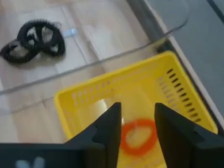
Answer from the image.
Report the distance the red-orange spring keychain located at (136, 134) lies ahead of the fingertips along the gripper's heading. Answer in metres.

0.087

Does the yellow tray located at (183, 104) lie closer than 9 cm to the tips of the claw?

No

